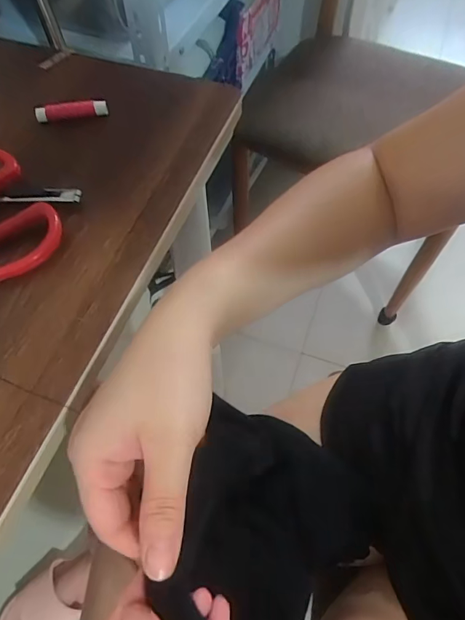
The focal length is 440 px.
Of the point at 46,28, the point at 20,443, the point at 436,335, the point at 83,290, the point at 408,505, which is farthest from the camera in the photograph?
the point at 436,335

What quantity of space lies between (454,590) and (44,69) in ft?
1.781

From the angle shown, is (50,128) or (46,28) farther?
(46,28)

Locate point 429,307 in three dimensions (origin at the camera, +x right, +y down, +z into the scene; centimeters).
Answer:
(45.8, -0.6, 101.9)

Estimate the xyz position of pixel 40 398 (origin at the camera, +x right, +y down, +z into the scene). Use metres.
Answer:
(-0.107, 0.050, 0.245)

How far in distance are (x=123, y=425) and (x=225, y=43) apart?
706 millimetres

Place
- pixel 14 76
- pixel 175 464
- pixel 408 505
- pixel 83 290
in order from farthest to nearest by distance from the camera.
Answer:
1. pixel 14 76
2. pixel 408 505
3. pixel 83 290
4. pixel 175 464

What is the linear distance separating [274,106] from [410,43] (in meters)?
1.568

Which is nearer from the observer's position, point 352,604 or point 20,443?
point 20,443

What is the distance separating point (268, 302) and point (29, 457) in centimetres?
15.9

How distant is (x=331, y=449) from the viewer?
37.9 centimetres

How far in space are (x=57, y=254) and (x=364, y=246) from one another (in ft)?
0.707

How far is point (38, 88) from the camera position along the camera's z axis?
0.400 meters

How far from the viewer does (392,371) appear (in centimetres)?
44.4

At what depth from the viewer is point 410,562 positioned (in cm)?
33.1

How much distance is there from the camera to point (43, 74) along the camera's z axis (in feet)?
1.313

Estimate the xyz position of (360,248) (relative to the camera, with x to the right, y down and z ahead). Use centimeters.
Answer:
(9.1, -4.4, 31.2)

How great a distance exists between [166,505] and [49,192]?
233 millimetres

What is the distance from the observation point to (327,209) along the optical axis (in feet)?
0.978

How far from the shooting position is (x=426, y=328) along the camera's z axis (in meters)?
1.042

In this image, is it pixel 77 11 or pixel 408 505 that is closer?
pixel 408 505

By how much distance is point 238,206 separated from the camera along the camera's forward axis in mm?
1149

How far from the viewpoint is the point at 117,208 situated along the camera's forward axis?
1.063 ft
